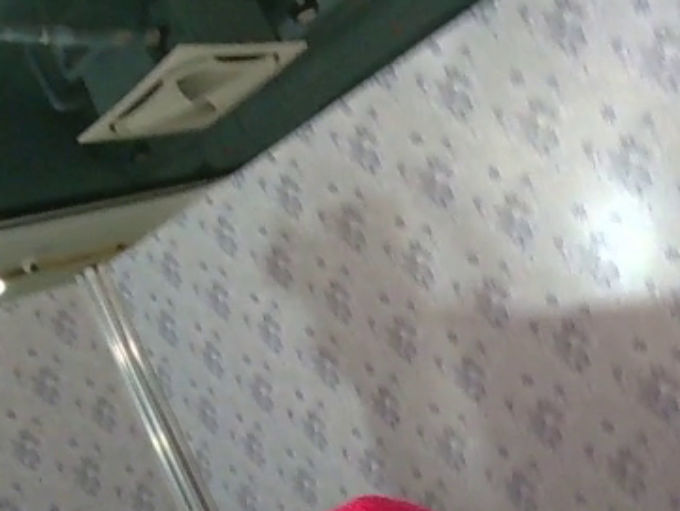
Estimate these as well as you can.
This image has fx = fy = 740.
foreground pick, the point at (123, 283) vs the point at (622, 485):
point at (622, 485)
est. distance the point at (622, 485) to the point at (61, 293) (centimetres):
75
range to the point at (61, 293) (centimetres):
102
